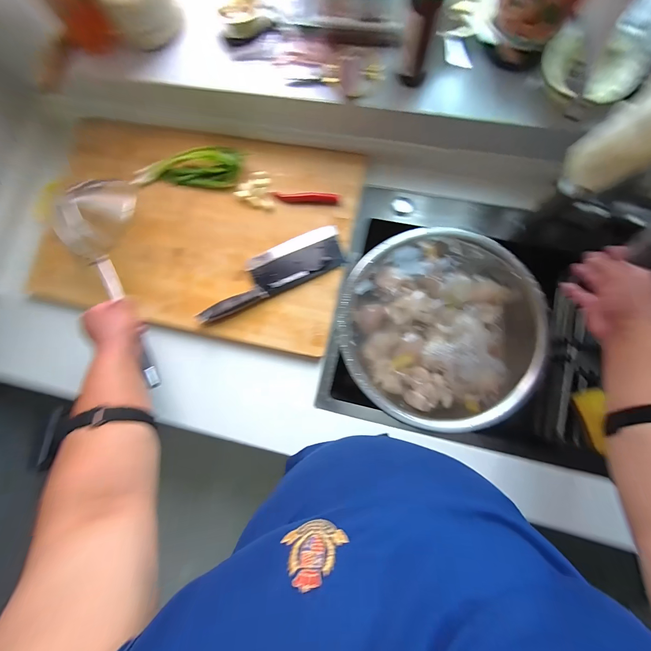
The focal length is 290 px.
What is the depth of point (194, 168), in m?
0.570
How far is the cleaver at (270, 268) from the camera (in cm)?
55.0
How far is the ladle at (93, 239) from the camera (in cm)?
49.7
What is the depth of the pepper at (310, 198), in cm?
56.2
